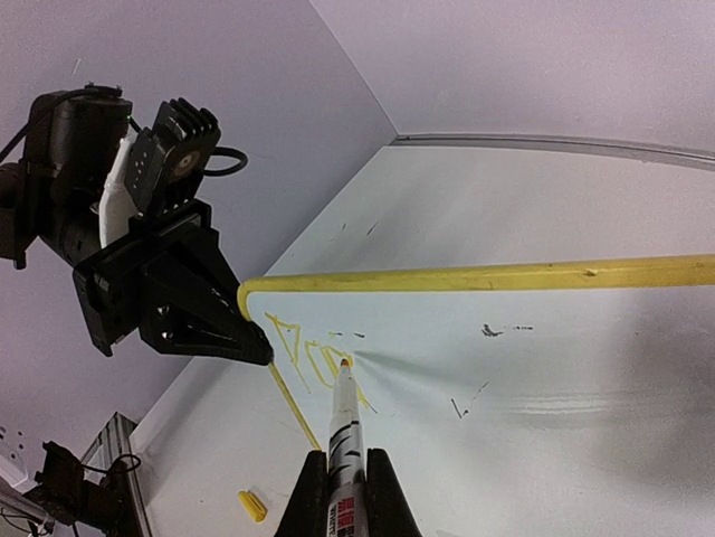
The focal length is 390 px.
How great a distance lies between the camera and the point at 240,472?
0.37 meters

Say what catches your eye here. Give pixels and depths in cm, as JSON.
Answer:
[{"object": "slim white marker", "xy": [344, 430], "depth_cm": 10.7}]

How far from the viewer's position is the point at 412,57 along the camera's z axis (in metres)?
0.55

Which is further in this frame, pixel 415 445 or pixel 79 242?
pixel 79 242

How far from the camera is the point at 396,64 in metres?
0.58

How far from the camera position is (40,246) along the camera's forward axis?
438 mm

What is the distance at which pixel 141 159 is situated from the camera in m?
0.15

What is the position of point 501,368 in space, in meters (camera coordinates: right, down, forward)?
(0.049, 0.032, 0.114)

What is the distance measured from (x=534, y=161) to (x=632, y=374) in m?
0.43

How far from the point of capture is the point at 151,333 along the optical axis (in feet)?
0.68

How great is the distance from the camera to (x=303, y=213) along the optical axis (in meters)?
0.68

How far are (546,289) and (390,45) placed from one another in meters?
0.59

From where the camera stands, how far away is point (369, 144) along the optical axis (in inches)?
28.24

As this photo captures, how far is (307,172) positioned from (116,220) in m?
0.50

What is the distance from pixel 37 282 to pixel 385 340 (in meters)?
0.57

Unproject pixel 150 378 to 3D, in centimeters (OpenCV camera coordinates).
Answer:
(-33.7, 18.5, 57.7)

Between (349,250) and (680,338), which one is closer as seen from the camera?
(680,338)

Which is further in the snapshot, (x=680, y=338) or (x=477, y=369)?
(x=477, y=369)
